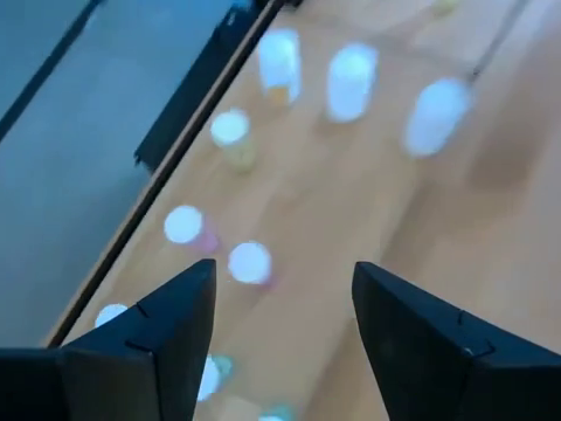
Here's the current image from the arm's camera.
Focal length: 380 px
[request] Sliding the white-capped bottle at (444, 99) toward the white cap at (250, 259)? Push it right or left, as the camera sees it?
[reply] Left.
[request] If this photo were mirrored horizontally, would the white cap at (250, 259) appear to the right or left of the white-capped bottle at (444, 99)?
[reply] Right.
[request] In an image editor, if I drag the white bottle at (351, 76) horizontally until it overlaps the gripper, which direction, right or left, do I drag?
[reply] Left.
